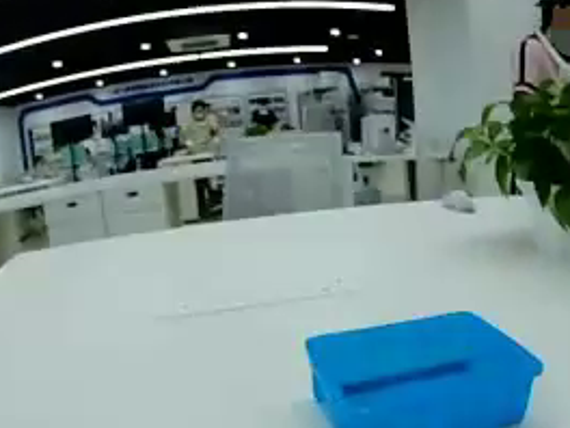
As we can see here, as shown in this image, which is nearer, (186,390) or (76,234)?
(186,390)

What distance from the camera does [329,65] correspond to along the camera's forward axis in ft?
17.124

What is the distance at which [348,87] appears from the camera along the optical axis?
203.48 inches

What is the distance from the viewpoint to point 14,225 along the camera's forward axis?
3.106m

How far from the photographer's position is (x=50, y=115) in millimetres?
5039

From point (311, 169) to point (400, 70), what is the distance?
3831 mm

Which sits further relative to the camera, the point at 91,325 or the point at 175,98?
the point at 175,98

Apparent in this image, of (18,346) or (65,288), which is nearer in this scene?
(18,346)

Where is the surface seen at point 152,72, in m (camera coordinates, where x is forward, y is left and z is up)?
(5.151, 1.566, 1.733)

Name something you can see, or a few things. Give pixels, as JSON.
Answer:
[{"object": "blue container", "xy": [422, 385]}]

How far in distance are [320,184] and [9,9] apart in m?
3.575

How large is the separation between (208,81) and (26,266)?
4556 millimetres

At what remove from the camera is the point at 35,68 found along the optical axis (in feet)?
16.059

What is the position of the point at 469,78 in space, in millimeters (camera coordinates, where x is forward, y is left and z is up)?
(2995, -1306, 1001)

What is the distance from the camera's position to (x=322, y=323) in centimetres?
72.1

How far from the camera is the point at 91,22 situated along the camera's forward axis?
4.007 m

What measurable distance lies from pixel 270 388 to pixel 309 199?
4.216 ft

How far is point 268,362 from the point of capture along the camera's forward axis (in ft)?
2.005
